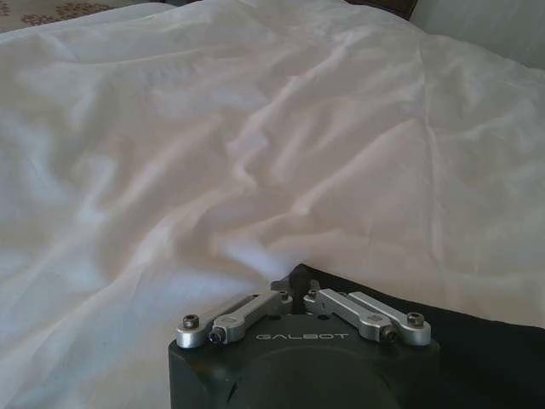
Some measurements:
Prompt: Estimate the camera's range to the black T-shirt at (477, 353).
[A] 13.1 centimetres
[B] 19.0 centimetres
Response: [B] 19.0 centimetres

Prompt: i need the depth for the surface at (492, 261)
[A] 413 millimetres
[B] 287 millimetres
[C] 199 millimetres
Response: [B] 287 millimetres

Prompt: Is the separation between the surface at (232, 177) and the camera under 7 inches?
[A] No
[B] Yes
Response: [A] No

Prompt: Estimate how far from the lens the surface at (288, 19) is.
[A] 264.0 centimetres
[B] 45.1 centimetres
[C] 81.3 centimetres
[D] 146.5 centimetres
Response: [C] 81.3 centimetres

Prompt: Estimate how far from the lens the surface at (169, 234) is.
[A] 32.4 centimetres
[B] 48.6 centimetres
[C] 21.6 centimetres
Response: [C] 21.6 centimetres

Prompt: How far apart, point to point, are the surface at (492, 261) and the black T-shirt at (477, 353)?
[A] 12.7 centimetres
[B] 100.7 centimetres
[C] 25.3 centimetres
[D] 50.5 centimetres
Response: [A] 12.7 centimetres

